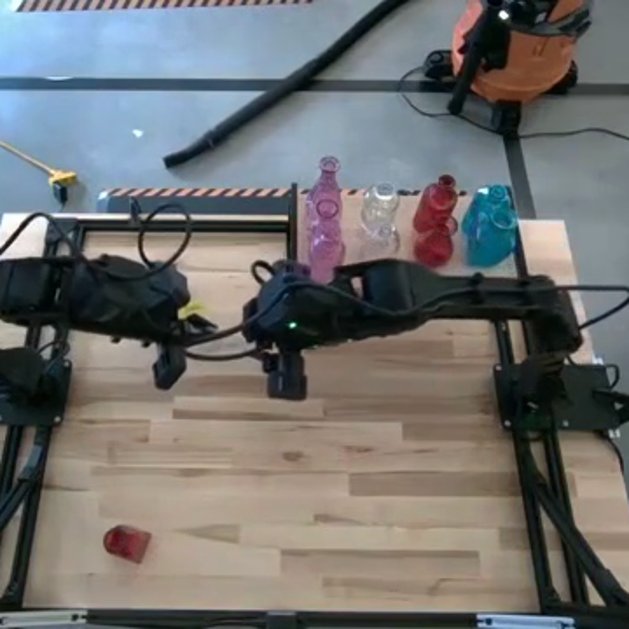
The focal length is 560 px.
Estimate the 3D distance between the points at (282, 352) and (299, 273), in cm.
10.6
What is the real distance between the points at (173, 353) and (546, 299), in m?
0.434
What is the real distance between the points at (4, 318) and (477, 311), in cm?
53.7
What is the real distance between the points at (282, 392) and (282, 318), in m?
0.139
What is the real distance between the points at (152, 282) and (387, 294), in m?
0.291
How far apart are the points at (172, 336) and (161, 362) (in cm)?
4.0
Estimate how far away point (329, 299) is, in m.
0.586
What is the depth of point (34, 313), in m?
0.616
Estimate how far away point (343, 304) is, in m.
0.597
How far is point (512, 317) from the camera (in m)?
0.632
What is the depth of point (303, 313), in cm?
58.1
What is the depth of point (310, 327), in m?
0.601
